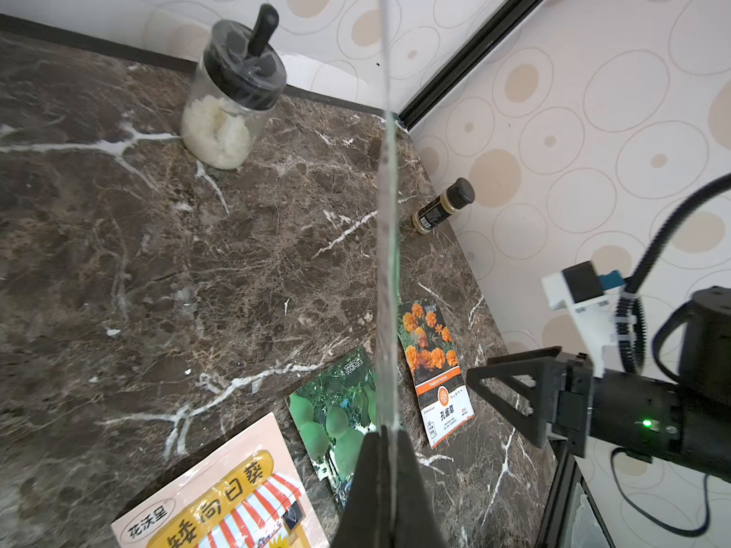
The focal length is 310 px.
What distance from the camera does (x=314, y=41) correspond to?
451mm

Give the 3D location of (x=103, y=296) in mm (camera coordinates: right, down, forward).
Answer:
(-191, 15, 238)

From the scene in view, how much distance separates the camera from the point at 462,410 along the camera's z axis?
435 mm

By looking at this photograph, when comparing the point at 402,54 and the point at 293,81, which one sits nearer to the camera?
the point at 293,81

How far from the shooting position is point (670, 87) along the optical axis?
0.414m

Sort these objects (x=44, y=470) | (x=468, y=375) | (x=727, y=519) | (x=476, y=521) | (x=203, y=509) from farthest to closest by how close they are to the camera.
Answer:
(x=727, y=519), (x=476, y=521), (x=468, y=375), (x=203, y=509), (x=44, y=470)

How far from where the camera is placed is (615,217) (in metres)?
0.486

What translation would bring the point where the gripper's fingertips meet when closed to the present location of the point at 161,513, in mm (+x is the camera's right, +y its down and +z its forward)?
(-140, 97, 115)

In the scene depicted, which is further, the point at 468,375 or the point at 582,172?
the point at 582,172

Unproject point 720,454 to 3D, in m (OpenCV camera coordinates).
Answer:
(0.239, 0.114, 0.191)

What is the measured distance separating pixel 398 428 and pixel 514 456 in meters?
0.507

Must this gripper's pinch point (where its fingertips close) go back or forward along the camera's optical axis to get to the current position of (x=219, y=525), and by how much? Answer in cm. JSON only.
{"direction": "forward", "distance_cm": 13.1}

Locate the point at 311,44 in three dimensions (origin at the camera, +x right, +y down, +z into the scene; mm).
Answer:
(-77, -312, 453)

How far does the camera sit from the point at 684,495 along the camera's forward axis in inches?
19.50

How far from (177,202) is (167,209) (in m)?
0.012

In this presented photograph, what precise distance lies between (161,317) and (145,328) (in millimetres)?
13

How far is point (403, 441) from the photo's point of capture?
86mm

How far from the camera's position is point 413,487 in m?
0.070

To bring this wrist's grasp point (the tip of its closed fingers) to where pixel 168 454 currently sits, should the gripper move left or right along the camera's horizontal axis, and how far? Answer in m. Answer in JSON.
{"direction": "left", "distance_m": 0.145}

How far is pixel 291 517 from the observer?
25.8 centimetres

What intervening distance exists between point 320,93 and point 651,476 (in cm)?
86.2

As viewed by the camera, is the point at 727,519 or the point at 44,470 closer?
the point at 44,470

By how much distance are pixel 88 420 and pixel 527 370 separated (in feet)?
1.037

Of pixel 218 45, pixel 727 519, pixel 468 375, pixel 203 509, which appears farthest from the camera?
pixel 727 519

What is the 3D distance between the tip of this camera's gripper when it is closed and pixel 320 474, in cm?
22.7

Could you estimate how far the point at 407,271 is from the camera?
1.545ft
